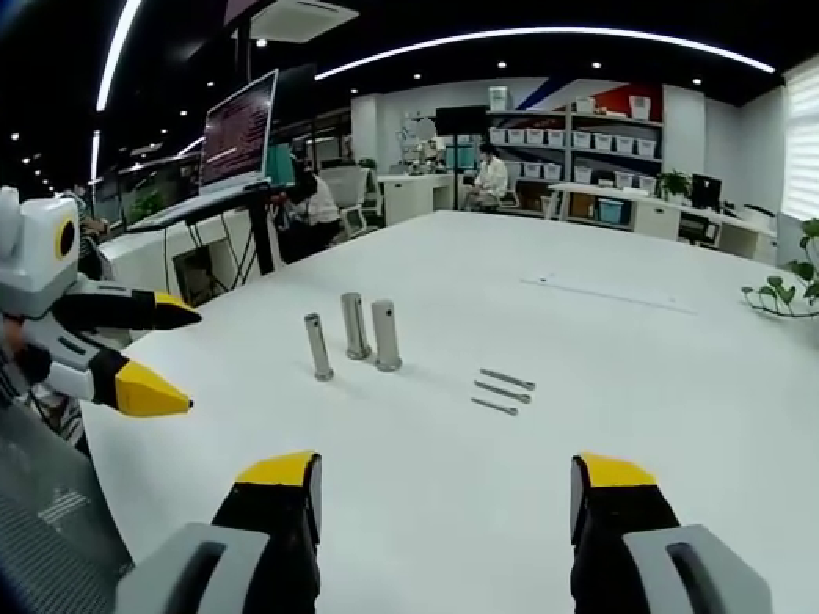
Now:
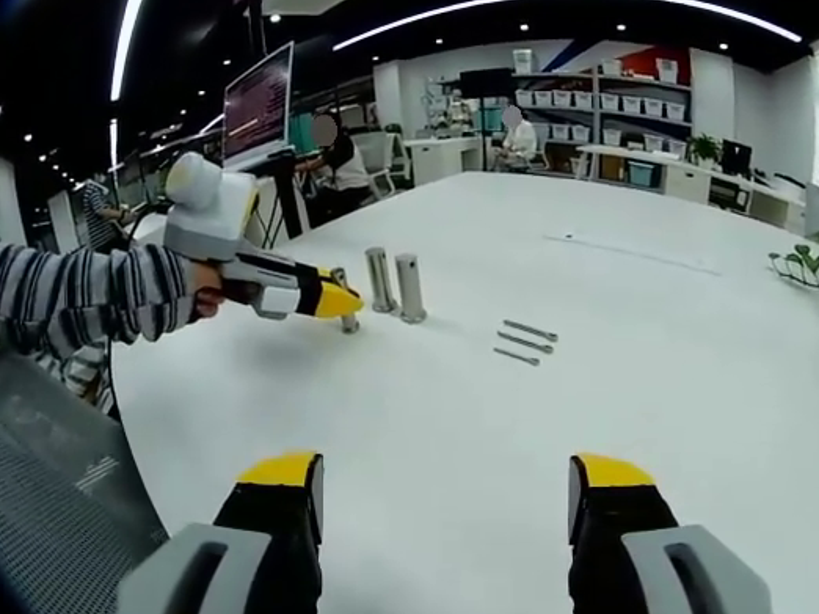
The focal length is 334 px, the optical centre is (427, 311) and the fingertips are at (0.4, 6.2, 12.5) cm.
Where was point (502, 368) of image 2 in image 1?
[480, 418]
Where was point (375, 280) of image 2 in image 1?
[350, 326]
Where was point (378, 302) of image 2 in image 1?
[353, 348]
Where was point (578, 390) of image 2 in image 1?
[557, 436]
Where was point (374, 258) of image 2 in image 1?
[349, 303]
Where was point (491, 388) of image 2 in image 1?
[471, 438]
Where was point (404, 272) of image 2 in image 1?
[379, 319]
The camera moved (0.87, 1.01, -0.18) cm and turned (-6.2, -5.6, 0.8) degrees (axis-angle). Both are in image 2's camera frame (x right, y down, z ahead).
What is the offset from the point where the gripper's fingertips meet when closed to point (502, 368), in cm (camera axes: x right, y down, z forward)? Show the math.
Same point in image 1: (480, 418)
Lens distortion: too large to triangulate
Estimated depth ≈ 25.2 cm
Right of the camera ≈ 5.8 cm
Down from the camera ≈ 4.4 cm
Offset = (right, down, depth) - fingertips = (5.8, 4.4, 25.2) - (0.4, 6.2, 12.5) = (5.4, -1.8, 12.7) cm
Between the fingers? no
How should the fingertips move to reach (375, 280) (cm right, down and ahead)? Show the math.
Same point in image 1: (350, 326)
Lens distortion: too large to triangulate
Estimated depth ≈ 32.8 cm
Right of the camera ≈ -5.2 cm
Down from the camera ≈ -3.2 cm
Offset = (right, down, depth) - fingertips = (-5.2, -3.2, 32.8) - (0.4, 6.2, 12.5) = (-5.6, -9.4, 20.3) cm
Between the fingers? no
